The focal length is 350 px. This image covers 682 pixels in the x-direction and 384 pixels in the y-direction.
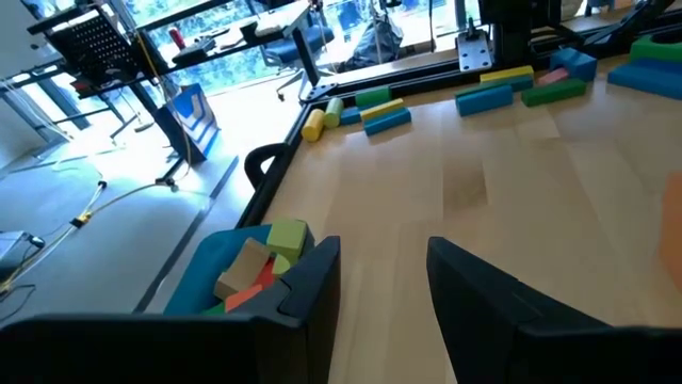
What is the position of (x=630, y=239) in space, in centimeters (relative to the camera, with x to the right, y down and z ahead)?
(24.7, 3.8, 29.5)

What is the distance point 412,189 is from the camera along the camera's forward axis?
1.409ft

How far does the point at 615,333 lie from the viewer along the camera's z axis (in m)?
0.039

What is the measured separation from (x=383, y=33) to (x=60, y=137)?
4100 mm

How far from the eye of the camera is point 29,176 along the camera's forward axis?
12.298 ft

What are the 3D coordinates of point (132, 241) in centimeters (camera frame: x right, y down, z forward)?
(-135.8, 29.5, 219.7)

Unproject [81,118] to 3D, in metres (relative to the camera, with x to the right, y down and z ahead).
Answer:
(-2.984, -0.870, 3.876)

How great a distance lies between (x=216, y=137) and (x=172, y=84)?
0.537 meters

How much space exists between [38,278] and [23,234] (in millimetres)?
452

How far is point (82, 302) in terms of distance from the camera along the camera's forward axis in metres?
1.877

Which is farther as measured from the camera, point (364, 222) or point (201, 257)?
point (364, 222)

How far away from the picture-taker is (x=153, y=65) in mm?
2020

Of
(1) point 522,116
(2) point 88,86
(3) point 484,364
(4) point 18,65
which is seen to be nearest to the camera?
(3) point 484,364

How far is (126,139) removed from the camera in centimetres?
368.9

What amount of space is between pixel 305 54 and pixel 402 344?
223.0 centimetres

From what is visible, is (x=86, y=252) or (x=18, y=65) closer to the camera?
(x=86, y=252)

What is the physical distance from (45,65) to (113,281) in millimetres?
2701

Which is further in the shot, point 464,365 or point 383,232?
point 383,232

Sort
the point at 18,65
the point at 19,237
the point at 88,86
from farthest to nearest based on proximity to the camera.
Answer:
the point at 18,65, the point at 19,237, the point at 88,86

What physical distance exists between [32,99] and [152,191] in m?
2.470

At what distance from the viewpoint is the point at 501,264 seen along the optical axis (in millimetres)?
315

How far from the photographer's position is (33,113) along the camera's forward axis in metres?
3.887

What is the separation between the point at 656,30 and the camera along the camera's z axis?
49.5 cm
